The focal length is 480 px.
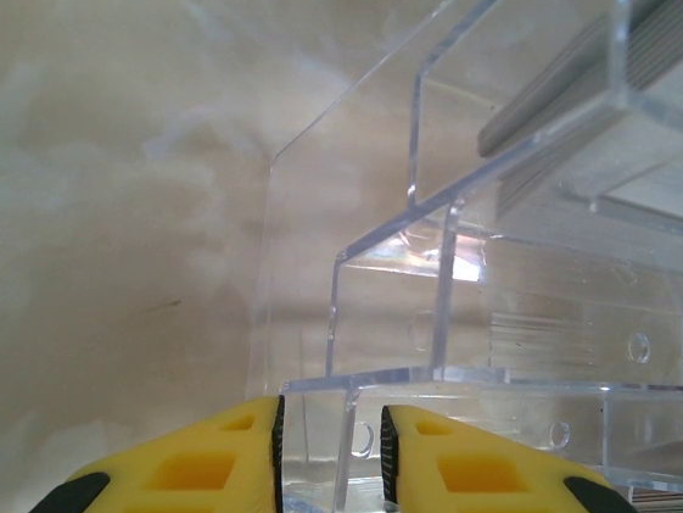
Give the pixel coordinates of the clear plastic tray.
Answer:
[524, 319]

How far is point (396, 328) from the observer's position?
0.459 ft

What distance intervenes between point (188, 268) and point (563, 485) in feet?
0.293

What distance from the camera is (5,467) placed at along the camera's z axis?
9.6cm

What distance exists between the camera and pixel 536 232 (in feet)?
0.540

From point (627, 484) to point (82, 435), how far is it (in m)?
0.176

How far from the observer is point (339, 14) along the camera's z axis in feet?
0.465

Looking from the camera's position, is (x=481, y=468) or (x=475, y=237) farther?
(x=475, y=237)

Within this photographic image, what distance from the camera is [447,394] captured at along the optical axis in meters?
0.145

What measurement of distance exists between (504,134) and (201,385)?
0.407ft

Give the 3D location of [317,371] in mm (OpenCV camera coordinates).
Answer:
(-6, 30, 128)

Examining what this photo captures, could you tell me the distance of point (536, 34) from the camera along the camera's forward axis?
6.84 inches

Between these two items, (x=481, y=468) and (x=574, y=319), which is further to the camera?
(x=574, y=319)

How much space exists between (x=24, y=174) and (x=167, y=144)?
0.103 feet

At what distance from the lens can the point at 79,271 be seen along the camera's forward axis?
0.105 meters

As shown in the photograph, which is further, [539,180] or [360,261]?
[539,180]

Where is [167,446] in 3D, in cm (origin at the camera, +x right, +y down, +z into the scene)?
(-2.6, 2.8, 7.1)

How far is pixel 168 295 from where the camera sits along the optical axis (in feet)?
0.371
